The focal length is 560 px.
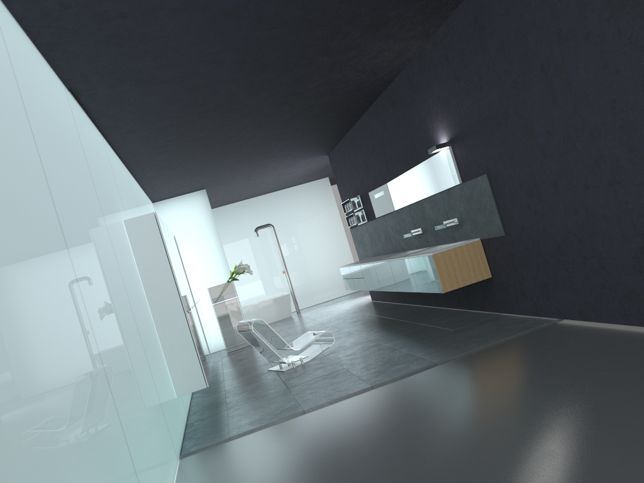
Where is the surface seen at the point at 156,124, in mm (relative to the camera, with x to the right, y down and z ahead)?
(-2202, -1718, 7438)

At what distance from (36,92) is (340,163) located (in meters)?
9.39

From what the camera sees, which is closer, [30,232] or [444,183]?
[30,232]

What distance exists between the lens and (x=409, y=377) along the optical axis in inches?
233

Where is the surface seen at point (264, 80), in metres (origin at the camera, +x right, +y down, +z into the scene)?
(-0.72, -2.17, 6.97)

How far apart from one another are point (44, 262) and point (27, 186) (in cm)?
46

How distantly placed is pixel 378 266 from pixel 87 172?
5803 millimetres

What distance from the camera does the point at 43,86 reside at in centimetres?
432

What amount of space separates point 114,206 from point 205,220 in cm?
689

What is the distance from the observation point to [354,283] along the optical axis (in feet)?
39.2

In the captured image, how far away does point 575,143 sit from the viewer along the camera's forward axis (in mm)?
5261

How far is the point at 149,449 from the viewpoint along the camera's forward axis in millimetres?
4163

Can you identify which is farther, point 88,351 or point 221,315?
point 221,315

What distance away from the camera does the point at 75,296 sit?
337 centimetres

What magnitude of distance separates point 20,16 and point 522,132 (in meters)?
4.78

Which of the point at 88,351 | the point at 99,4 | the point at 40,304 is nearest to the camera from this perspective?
the point at 40,304

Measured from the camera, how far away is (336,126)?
35.7 feet

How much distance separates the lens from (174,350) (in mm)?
6689

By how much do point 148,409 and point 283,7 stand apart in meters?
3.76

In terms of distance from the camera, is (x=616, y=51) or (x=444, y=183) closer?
(x=616, y=51)

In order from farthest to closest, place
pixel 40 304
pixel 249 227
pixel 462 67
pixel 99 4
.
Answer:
pixel 249 227
pixel 462 67
pixel 99 4
pixel 40 304

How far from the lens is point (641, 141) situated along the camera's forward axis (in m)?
4.51

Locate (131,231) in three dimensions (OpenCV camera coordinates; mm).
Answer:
(-2277, -262, 6672)
